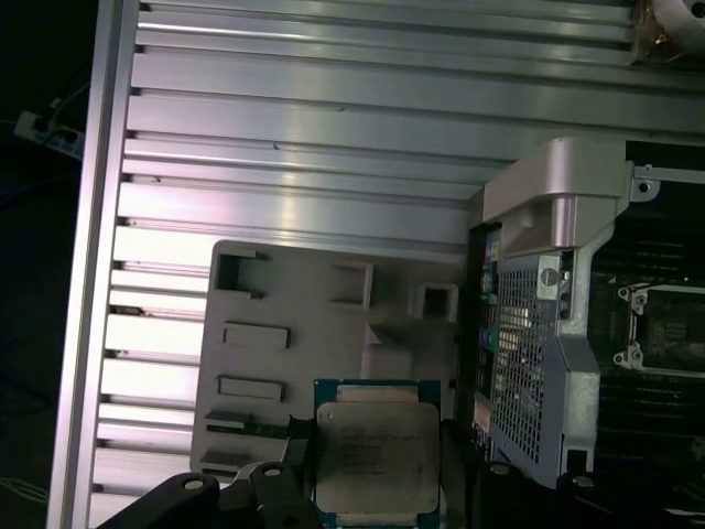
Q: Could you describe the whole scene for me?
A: A black gripper at the bottom of the view holds a computer processor with a metal lid and a blue-green edge. Behind it, a gray molded tray with raised slots lies on a ribbed metal work surface. To the right is an open computer chassis with a perforated metal panel and a bracket on a dark circuit board.
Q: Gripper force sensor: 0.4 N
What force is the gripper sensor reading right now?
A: 0.4 N
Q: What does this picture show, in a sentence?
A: It shows a robot gripper holding a computer processor above a gray tray, next to an open computer case on a ribbed metal table.
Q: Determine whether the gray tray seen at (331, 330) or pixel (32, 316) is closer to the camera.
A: The gray tray seen at (331, 330).
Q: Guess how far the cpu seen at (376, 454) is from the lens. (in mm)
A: ~151 millimeters.
